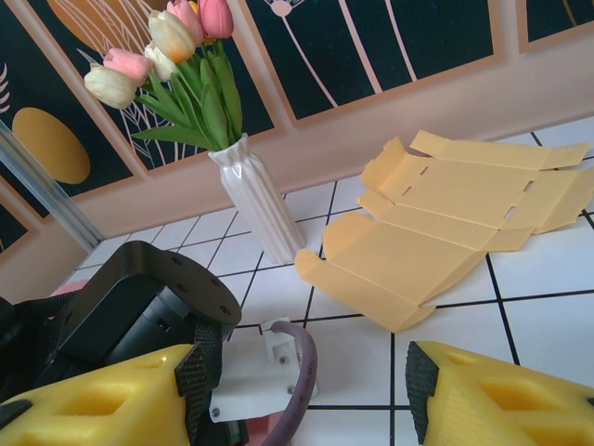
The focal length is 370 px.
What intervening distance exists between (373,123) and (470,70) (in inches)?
6.18

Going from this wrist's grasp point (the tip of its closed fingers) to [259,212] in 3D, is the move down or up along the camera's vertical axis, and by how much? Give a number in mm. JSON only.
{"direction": "up", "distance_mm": 53}

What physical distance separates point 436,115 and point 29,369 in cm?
58.4

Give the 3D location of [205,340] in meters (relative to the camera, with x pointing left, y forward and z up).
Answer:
(0.043, 0.172, -0.053)

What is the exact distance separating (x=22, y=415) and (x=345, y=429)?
29.5cm

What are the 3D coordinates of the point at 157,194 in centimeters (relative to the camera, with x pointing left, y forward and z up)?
(30.7, 80.4, 7.1)

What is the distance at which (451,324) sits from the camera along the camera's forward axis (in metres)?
0.341

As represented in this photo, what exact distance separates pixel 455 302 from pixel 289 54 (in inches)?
17.12

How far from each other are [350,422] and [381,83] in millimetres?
472

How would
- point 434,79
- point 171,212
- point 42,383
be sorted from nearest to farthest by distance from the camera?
point 42,383 < point 434,79 < point 171,212

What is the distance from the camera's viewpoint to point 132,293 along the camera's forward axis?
0.162m

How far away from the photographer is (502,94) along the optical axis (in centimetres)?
53.6

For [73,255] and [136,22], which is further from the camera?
[73,255]

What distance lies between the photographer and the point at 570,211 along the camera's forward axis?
36.9cm

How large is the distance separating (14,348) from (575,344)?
0.374 metres

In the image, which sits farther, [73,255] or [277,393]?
[73,255]

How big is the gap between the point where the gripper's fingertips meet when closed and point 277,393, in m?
0.168

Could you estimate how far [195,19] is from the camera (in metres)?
0.354

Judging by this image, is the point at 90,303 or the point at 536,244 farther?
the point at 536,244

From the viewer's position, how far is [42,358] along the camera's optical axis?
17.0cm

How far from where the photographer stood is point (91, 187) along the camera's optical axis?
32.86 inches

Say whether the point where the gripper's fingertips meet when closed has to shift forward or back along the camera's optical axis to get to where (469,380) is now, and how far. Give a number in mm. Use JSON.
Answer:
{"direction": "back", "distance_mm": 25}

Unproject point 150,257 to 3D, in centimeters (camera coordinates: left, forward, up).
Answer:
(7.1, 17.9, -1.5)

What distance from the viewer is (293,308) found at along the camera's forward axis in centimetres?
44.1

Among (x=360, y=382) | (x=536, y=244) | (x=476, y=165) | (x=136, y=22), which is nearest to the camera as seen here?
(x=360, y=382)

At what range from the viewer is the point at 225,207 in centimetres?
77.4

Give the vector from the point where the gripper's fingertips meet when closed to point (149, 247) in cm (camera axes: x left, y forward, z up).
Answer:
(7.7, 9.4, 2.4)
